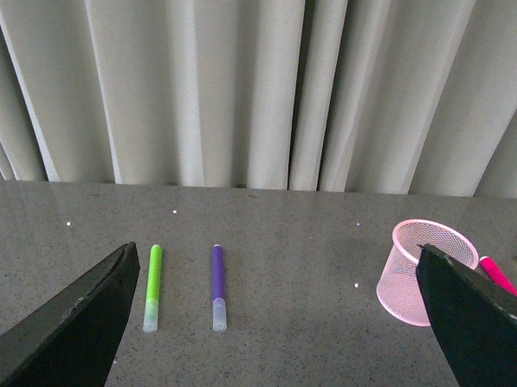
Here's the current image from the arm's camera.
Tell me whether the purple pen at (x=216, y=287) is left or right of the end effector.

The purple pen at (x=216, y=287)? left.

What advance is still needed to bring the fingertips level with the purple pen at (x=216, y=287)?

About 23.9 centimetres.

